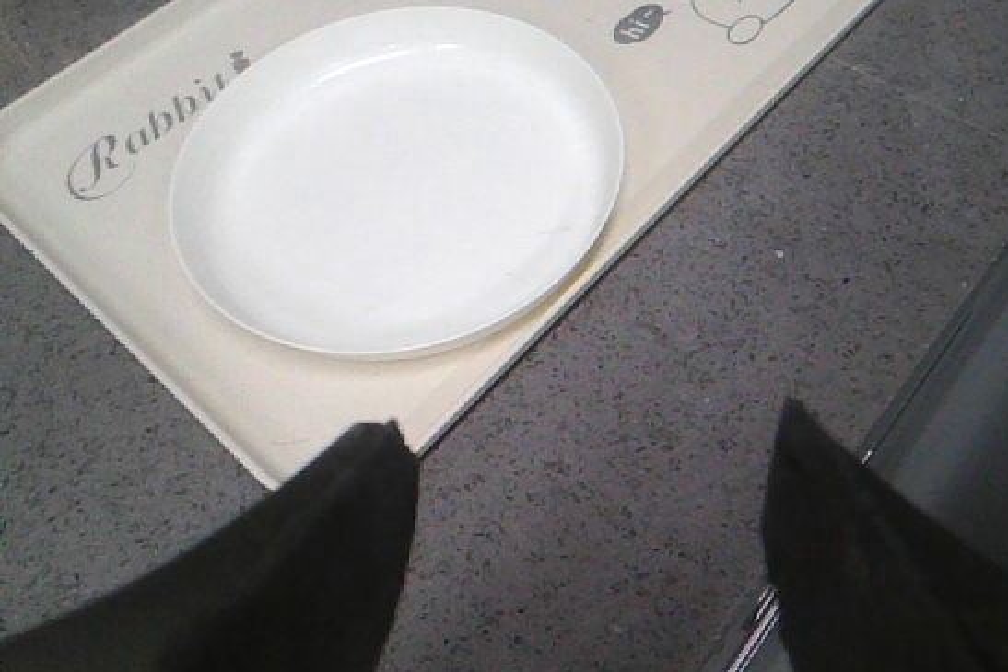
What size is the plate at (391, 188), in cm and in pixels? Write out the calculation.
Actual span ≈ 18.3 cm
Edge pixels: (170, 208), (624, 157)
Apparent span = √((624 − 170)² + (208 − 157)²) = 457 px
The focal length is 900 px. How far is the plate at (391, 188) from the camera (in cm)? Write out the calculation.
Depth = focal length × actual span / apparent span = 900 × 18.3 / 457 = 36.0 cm
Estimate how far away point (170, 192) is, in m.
0.365
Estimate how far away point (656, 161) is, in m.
0.386
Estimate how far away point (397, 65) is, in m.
0.423
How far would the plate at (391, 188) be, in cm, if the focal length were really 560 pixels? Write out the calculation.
Depth = focal length × actual span / apparent span = 560 × 18.3 / 457 = 22.4 cm
